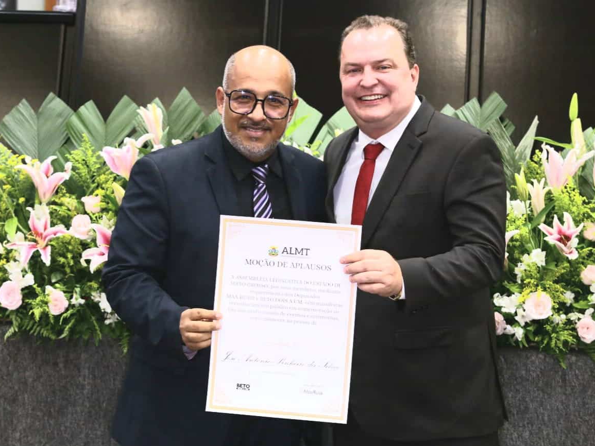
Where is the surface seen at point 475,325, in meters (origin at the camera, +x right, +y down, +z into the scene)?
(0.45, 0.26, 1.72)

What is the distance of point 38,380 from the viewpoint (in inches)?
80.3

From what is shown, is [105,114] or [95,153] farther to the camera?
[105,114]

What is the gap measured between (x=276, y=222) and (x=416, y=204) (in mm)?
390

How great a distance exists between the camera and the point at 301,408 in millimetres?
1514

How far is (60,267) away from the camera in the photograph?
6.90ft

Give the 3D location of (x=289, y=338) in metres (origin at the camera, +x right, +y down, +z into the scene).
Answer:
(-0.02, 0.26, 1.53)

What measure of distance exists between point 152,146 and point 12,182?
1.54ft

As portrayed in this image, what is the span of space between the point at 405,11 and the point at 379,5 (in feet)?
0.48

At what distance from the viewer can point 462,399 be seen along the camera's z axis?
65.7 inches

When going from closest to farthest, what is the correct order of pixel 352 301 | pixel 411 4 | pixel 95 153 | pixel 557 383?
pixel 352 301, pixel 557 383, pixel 95 153, pixel 411 4

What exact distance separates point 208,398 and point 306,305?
0.29 meters

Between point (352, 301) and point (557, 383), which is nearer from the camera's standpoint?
point (352, 301)

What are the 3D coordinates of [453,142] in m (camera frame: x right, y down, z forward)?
(0.39, -0.20, 1.72)

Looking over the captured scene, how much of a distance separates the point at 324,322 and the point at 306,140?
45.4 inches

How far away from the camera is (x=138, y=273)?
5.43ft

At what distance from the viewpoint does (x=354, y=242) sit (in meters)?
1.50

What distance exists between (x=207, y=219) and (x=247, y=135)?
246mm

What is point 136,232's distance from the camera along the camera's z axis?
1675 mm

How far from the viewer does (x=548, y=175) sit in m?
2.10

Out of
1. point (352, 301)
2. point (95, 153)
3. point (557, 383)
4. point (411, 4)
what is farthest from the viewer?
point (411, 4)

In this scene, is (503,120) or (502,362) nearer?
(502,362)

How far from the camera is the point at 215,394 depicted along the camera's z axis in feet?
4.95
